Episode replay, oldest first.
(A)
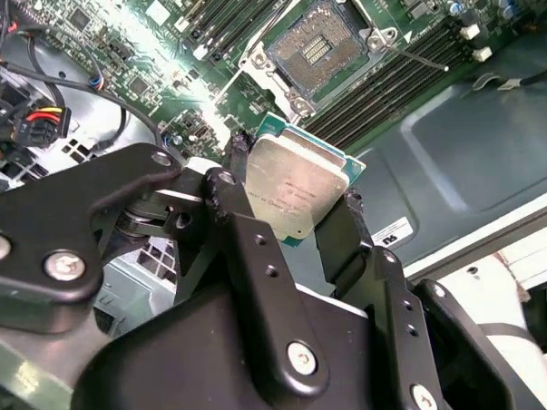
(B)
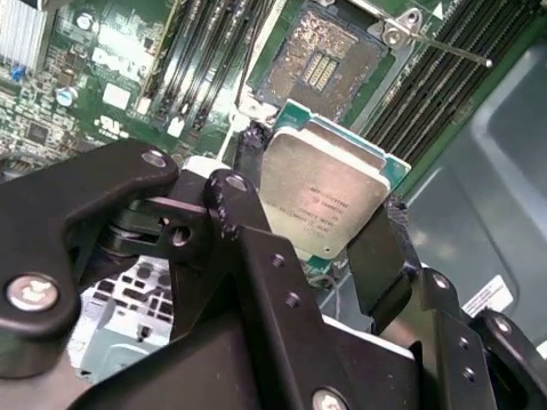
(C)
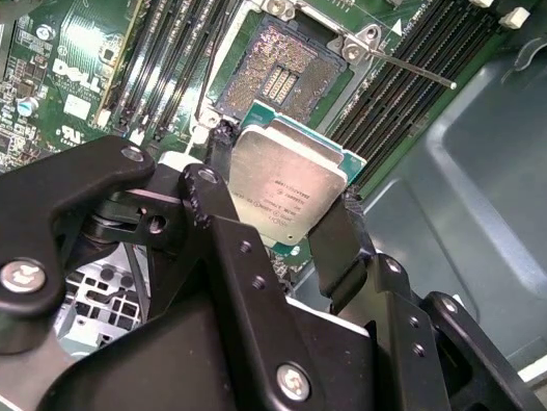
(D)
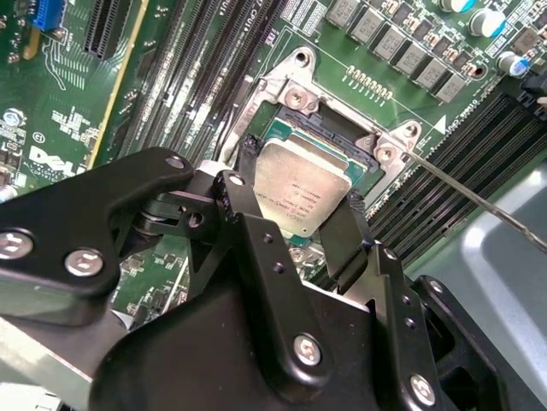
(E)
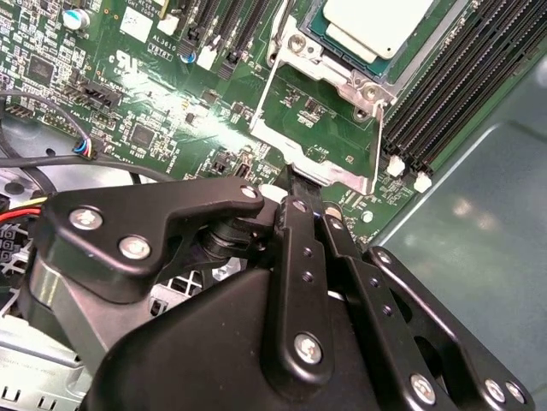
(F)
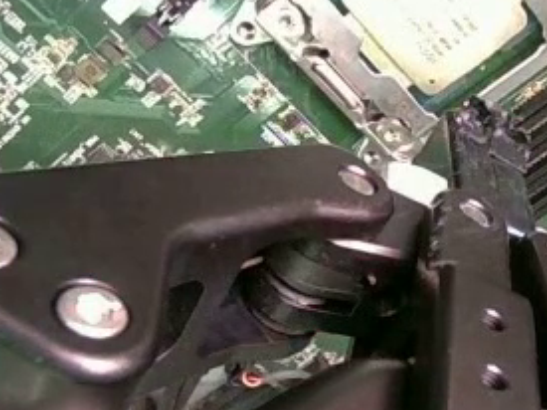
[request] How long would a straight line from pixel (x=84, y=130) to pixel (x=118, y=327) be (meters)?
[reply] 0.193 metres
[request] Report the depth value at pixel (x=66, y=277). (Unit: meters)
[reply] 0.078 metres
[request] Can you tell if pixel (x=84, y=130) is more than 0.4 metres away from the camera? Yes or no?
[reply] No
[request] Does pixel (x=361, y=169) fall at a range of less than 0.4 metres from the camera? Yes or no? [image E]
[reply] Yes
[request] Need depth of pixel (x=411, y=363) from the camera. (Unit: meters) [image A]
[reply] 0.077 metres
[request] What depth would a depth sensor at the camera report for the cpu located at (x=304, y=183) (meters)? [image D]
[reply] 0.148 metres
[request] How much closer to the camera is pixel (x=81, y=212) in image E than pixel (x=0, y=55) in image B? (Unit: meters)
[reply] 0.174 metres
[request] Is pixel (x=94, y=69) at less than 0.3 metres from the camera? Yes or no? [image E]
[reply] Yes
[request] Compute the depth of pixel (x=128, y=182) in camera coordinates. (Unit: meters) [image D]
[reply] 0.088 metres
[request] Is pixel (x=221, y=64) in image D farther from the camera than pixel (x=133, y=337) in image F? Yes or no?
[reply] Yes
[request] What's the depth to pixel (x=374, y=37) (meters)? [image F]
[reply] 0.223 metres
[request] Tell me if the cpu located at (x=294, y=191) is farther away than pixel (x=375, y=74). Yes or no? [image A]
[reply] No
